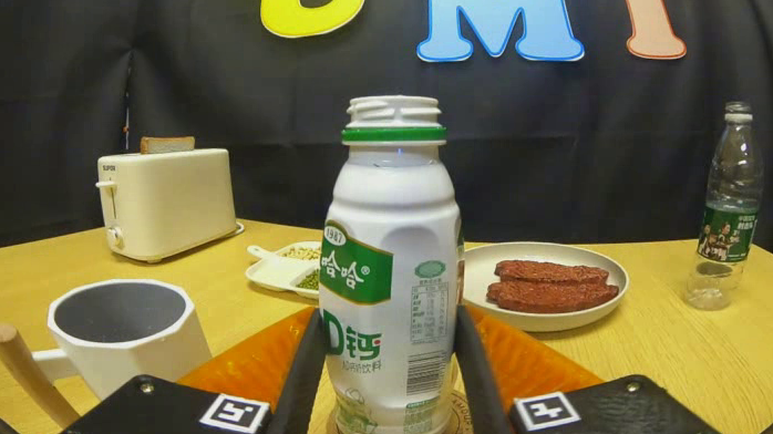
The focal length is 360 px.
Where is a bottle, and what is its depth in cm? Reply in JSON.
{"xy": [388, 299], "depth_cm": 10.9}
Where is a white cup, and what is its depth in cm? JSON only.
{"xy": [122, 324], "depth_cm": 13.8}
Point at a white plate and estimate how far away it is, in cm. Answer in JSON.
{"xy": [549, 252], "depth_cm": 39.1}
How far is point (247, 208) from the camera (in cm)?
87.6
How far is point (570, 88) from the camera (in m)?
0.68
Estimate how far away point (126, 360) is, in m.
0.09
